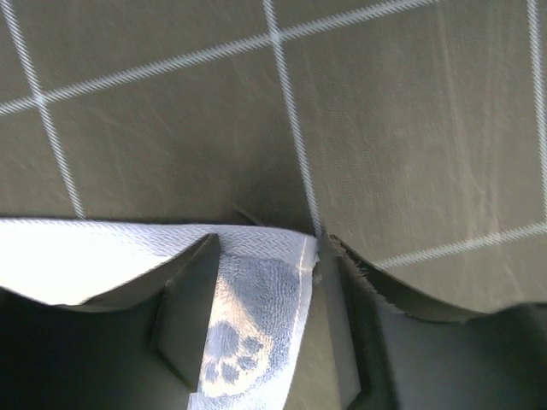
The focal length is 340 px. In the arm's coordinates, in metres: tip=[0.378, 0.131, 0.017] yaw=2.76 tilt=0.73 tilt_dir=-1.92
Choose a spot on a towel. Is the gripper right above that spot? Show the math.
Towel: at (67, 262)
Where the gripper would land: (268, 244)
Offset right in the picture ≈ -0.094 m
Offset up in the picture ≈ -0.010 m
Picture right, in the arm's axes = (cos(yaw), sin(yaw)) = (cos(2.76), sin(2.76)) = (-0.928, 0.372)
Picture up, in the arm's axes = (-sin(yaw), cos(yaw)) = (-0.372, -0.928)
Move = offset right * picture right + offset up * picture up = -0.094 * (-0.928, 0.372) + (-0.010) * (-0.372, -0.928) = (0.091, -0.026) m
Goal = tip + move = (0.378, 0.131) + (0.091, -0.026) = (0.469, 0.105) m
Distance to move = sqrt(0.091^2 + (-0.026)^2) = 0.095 m
Lined up (within 0.02 m)? 0.095 >= 0.02, so no
